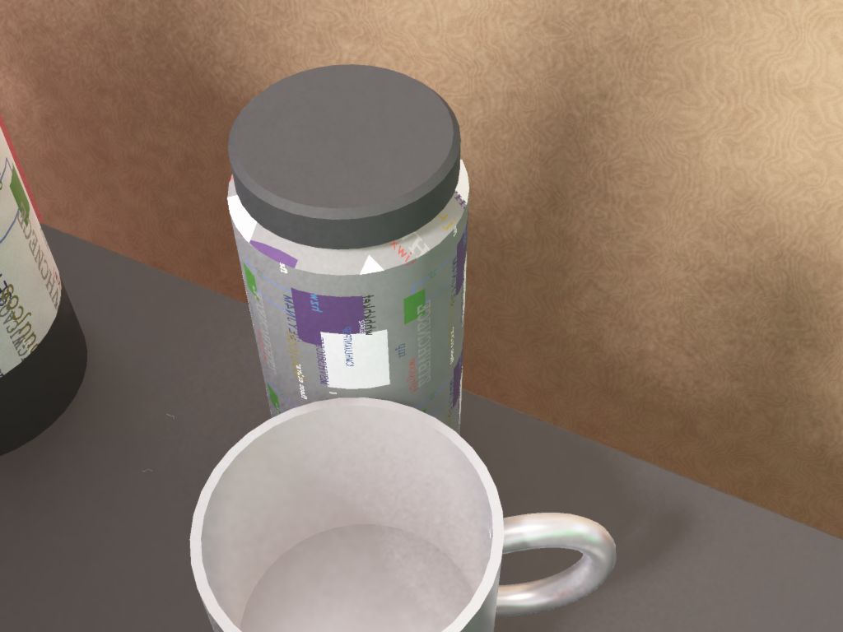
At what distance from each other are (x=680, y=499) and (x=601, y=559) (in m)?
0.082

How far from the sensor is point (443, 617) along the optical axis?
0.353m

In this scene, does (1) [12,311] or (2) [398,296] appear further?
(1) [12,311]

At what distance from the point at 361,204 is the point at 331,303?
0.111ft

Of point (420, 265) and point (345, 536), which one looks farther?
point (345, 536)

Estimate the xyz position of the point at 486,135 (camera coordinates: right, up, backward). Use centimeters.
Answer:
(5.0, 13.8, -80.6)

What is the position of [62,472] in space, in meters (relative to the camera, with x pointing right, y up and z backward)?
(-0.134, -0.059, -0.395)

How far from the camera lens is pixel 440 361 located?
32.9 centimetres

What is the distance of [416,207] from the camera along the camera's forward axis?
0.274 meters

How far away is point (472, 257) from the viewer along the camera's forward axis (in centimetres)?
91.5

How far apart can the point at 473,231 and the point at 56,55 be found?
43.0 cm

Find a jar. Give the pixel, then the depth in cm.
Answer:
[353,239], 27.4 cm

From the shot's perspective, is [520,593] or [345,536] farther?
[345,536]

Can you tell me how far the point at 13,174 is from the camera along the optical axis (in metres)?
0.354

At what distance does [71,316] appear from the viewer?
0.411 m

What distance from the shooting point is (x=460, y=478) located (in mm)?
321

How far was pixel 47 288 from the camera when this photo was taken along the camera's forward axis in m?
0.382

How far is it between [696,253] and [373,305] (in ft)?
1.807
